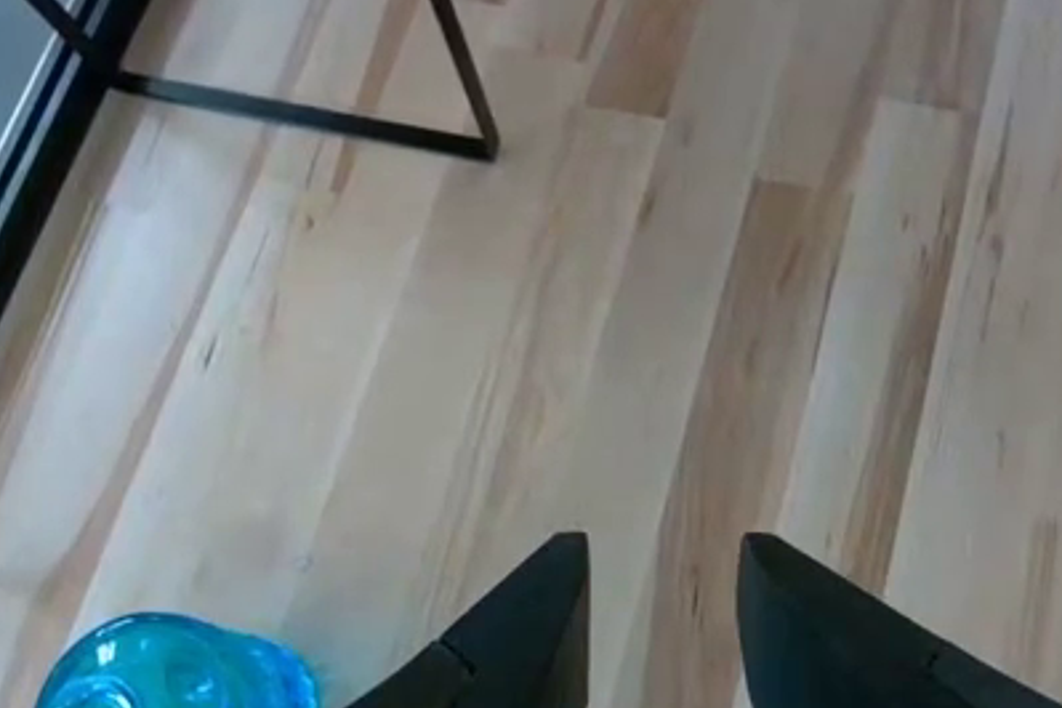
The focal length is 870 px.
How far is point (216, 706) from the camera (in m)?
0.268
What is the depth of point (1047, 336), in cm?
34.0
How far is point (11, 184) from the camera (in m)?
0.400
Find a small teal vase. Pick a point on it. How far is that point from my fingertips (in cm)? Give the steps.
Where the fingertips would meet: pixel (676, 573), depth: about 11.0 cm
Small teal vase: pixel (166, 688), depth: about 26.1 cm
Forward = object depth - fingertip depth = 26.1 - 11.0 = 15.1 cm
Right of the fingertips: about -14.1 cm
Down from the fingertips: about 6.2 cm
Straight-line distance = sqrt(forward^2 + right^2 + down^2) = sqrt(15.1^2 + (-14.1)^2 + 6.2^2) = 21.6 cm
